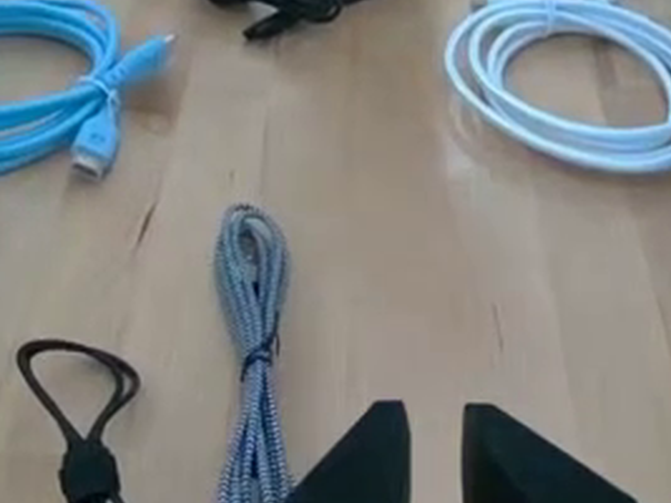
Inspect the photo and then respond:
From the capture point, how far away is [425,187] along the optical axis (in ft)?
1.363

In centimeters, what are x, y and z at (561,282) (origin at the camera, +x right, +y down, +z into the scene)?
(10.5, 1.5, 37.3)

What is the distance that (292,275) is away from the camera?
1.232ft

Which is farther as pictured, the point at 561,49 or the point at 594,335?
the point at 561,49

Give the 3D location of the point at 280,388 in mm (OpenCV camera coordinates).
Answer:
(-22, 56, 333)

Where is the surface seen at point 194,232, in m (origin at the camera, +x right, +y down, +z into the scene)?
(-0.067, -0.009, 0.394)

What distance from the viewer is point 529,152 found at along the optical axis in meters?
0.435

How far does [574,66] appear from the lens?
1.601 ft

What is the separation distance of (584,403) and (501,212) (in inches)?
4.45

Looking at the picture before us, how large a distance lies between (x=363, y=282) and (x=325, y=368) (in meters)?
0.050

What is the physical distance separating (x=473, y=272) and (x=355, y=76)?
0.161 metres

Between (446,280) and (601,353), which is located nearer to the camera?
(601,353)

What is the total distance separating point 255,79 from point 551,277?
0.691 feet

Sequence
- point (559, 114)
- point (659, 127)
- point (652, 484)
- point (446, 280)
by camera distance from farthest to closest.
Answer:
point (559, 114) → point (659, 127) → point (446, 280) → point (652, 484)

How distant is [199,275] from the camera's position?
1.231ft

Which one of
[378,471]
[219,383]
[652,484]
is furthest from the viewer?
[219,383]

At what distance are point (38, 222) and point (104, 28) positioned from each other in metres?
0.144

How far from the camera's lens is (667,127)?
0.415 metres

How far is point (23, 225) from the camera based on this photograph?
1.305 feet

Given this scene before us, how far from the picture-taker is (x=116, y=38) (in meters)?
0.474

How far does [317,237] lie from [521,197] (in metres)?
0.106

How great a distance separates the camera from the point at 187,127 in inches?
17.62
